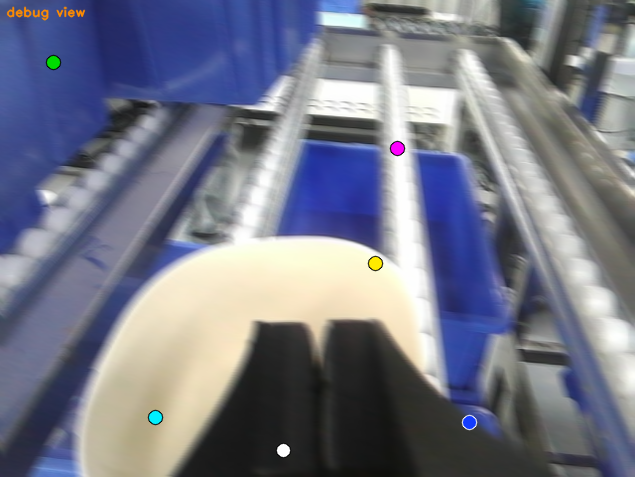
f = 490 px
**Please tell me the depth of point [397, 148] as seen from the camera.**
approx. 577 mm

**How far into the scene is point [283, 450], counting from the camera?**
approx. 72 mm

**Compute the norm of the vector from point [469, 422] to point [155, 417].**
approx. 167 mm

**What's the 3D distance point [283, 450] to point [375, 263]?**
approx. 158 mm

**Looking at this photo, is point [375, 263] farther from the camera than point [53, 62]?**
no

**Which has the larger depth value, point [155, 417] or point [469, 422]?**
point [155, 417]

